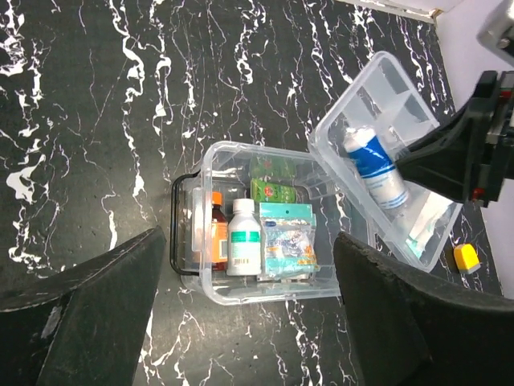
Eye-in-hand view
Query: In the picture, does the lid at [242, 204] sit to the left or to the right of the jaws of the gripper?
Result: Left
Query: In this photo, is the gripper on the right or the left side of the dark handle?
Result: Right
